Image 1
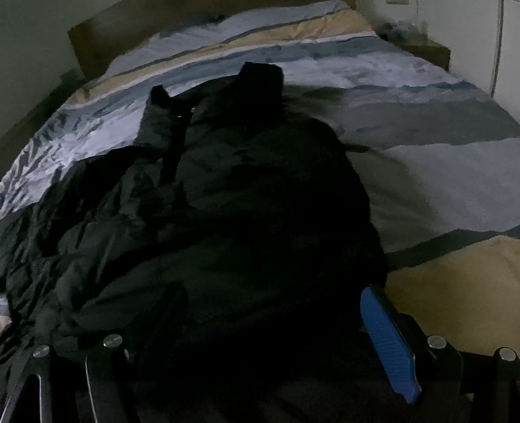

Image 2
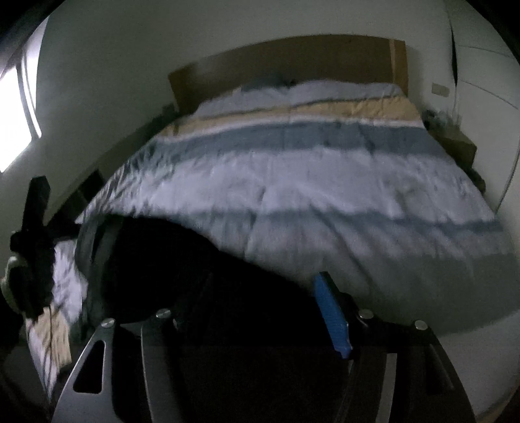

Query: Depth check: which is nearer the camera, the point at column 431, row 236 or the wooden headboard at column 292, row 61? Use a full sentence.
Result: Between the point at column 431, row 236 and the wooden headboard at column 292, row 61, the one that comes first in depth is the point at column 431, row 236.
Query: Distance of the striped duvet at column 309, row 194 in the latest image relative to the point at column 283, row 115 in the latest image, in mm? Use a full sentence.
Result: The direct distance between the point at column 283, row 115 in the latest image and the striped duvet at column 309, row 194 in the latest image works out to 709 millimetres.
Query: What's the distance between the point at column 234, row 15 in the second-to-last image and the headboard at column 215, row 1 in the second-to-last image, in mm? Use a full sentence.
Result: From the point at column 234, row 15 in the second-to-last image to the headboard at column 215, row 1 in the second-to-last image it is 213 millimetres.
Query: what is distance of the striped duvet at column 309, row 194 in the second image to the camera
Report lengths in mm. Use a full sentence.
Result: The camera depth at the striped duvet at column 309, row 194 in the second image is 477 millimetres.
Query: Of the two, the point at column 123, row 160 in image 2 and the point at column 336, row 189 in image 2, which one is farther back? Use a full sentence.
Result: Between the point at column 123, row 160 in image 2 and the point at column 336, row 189 in image 2, the one lying at greater depth is the point at column 123, row 160 in image 2.
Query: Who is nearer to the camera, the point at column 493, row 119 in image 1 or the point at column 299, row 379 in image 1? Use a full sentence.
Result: Out of the point at column 493, row 119 in image 1 and the point at column 299, row 379 in image 1, closest to the camera is the point at column 299, row 379 in image 1.
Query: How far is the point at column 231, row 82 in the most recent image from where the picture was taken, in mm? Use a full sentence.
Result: Seen from the camera, the point at column 231, row 82 in the most recent image lies at a depth of 1262 millimetres.
